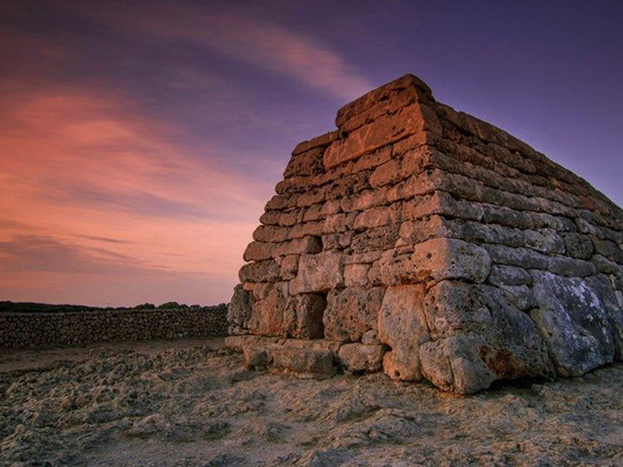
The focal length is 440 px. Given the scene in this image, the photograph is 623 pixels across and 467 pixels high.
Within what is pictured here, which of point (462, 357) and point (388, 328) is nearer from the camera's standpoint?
point (462, 357)

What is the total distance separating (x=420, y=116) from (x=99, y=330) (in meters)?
15.2

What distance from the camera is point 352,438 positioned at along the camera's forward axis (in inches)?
120

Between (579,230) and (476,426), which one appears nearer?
(476,426)

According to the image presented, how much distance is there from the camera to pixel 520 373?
415 centimetres

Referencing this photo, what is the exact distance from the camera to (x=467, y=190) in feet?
16.5

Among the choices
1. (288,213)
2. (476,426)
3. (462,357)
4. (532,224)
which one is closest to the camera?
(476,426)

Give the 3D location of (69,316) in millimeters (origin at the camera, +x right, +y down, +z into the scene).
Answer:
(-8463, 2896, 16109)

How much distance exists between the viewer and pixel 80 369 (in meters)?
5.89

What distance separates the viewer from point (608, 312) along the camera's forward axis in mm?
5503

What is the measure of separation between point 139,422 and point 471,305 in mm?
3092

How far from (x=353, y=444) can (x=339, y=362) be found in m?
2.16

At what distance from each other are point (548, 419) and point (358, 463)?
1.68 meters

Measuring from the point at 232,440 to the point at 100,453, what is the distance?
2.89 feet

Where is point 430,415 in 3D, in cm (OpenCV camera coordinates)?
(96, 146, 350)

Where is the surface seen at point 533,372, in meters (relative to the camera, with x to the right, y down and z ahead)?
(2.18, 1.36, 4.22)

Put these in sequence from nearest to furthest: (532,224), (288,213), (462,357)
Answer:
(462,357)
(532,224)
(288,213)

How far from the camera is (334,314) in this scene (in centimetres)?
549

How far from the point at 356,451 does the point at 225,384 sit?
8.54 ft

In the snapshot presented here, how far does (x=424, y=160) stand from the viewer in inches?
197

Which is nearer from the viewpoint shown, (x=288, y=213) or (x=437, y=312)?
(x=437, y=312)

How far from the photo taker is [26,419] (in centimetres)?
385

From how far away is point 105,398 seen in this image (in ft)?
14.5
